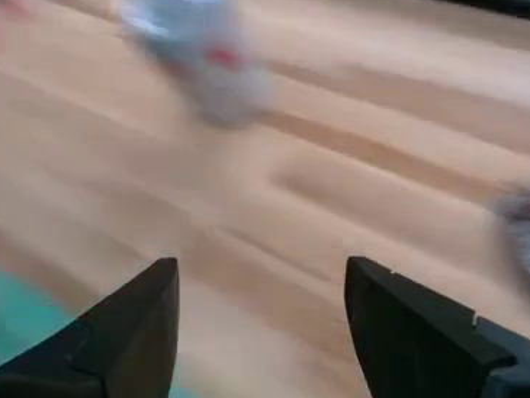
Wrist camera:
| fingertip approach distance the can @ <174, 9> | 20.1 cm |
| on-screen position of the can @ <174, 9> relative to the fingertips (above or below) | above |
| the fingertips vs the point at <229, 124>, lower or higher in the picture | lower |
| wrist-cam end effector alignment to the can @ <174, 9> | 4.0 cm left, then 6.1 cm up |
